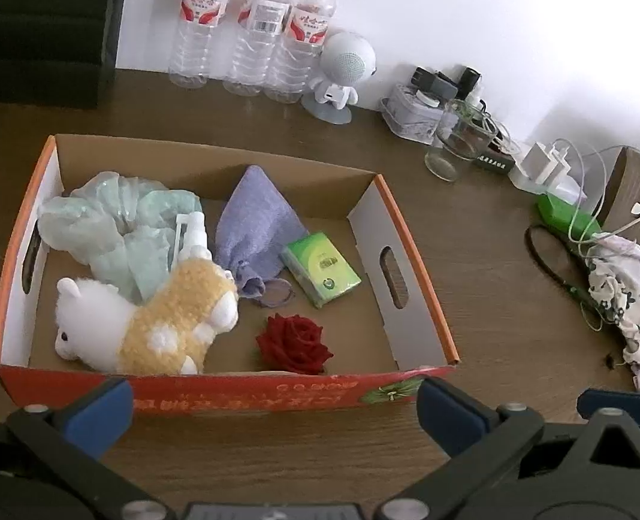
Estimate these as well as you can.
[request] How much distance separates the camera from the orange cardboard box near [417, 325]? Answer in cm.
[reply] 38.7 cm
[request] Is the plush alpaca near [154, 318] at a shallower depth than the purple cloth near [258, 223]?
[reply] Yes
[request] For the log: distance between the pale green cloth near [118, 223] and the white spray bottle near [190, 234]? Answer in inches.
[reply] 2.5 in
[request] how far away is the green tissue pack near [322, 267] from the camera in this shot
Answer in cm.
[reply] 42.0 cm
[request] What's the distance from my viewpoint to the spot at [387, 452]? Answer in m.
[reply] 0.347 m
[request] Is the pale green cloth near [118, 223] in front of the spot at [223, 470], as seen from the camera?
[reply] No
